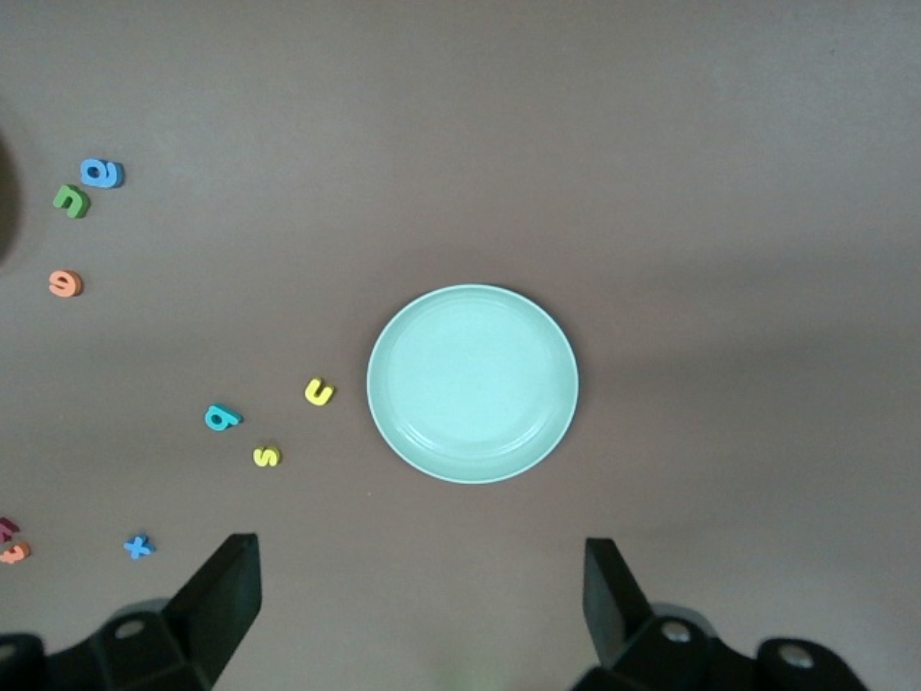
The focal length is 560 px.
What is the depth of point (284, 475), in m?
0.585
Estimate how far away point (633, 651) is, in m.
0.101
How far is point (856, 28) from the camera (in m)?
0.448
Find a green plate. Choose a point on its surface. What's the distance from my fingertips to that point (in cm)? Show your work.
Where the fingertips would meet: at (427, 550), depth ~ 16.4 cm
Green plate: at (474, 382), depth ~ 54.4 cm
Forward = object depth - fingertip depth = 54.4 - 16.4 = 38.0 cm
Right of the fingertips ~ 2.1 cm
Down from the fingertips ~ -2.6 cm
Total distance = sqrt(forward**2 + right**2 + down**2) = sqrt(38.0**2 + 2.1**2 + (-2.6)**2) = 38.1 cm
